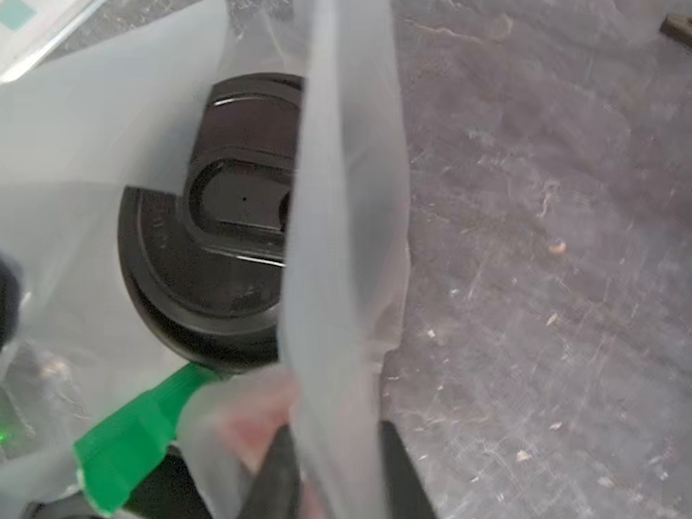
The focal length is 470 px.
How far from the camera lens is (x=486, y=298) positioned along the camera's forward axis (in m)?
0.29

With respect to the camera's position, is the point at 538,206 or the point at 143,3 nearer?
the point at 538,206

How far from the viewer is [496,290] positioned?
293mm

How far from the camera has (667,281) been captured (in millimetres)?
276

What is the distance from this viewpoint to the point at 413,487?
0.08 m

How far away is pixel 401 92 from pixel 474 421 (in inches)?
7.99

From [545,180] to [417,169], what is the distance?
0.264 feet

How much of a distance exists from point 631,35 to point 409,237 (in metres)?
0.19

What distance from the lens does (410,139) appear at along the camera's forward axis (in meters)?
0.32

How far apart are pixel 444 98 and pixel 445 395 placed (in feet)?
0.59

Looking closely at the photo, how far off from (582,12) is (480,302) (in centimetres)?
19.6

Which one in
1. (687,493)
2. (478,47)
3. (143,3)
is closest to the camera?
(687,493)

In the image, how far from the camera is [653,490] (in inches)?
10.50

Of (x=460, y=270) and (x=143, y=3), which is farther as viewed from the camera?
(x=143, y=3)

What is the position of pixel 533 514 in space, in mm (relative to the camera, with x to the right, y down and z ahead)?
(102, 127, 276)

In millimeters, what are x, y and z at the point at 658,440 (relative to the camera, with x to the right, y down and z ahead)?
(168, 89, 269)

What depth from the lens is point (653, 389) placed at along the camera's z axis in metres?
0.27

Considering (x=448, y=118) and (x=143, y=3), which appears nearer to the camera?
(x=448, y=118)

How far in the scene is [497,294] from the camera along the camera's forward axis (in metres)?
0.29

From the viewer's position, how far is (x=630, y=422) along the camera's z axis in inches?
10.72

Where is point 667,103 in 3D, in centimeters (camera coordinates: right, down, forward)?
(20.1, -9.2, 28.6)

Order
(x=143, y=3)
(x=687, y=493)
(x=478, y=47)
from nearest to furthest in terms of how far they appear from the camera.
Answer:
(x=687, y=493) → (x=478, y=47) → (x=143, y=3)

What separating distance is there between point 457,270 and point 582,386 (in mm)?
90
